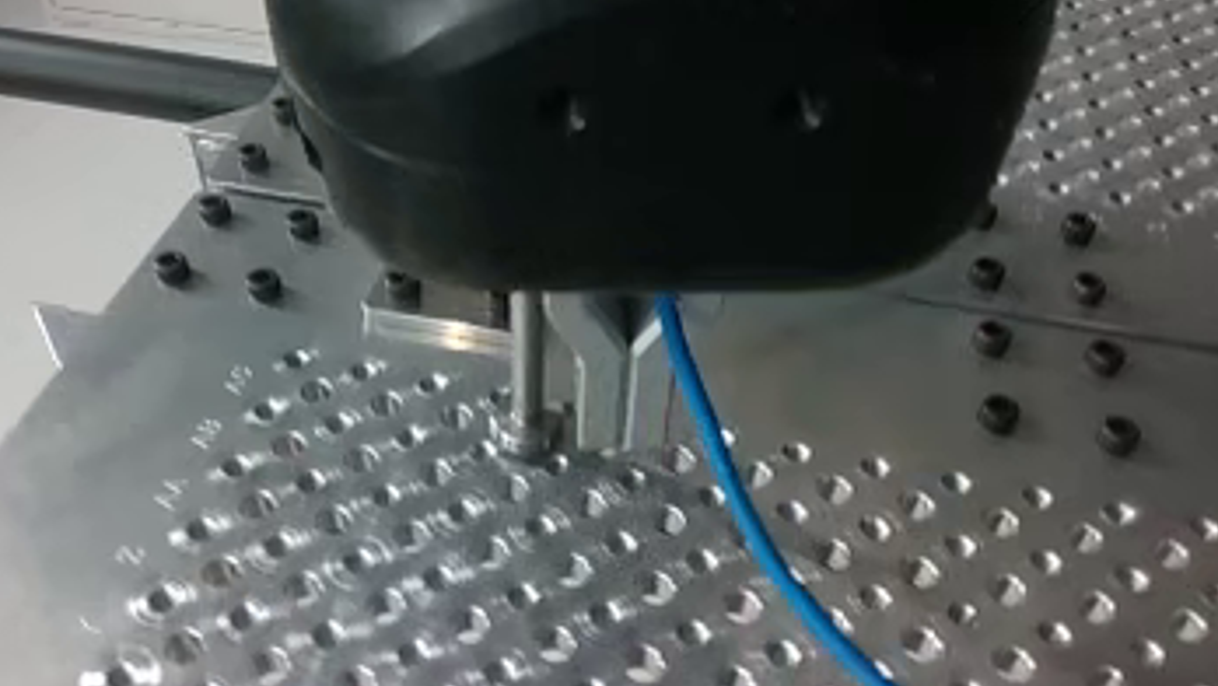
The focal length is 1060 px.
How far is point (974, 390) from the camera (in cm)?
29.8
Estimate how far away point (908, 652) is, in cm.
24.1
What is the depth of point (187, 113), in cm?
46.3
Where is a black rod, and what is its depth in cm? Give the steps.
Location: (110, 78)
Endpoints: (24, 96), (32, 33)
Apparent size = sqrt((32 - 24)^2 + (96 - 33)^2) = 64 px
True size: about 2.8 cm
Distance = focal length * true size / apparent size = 1060 * 2.8 / 64 = 46.4 cm
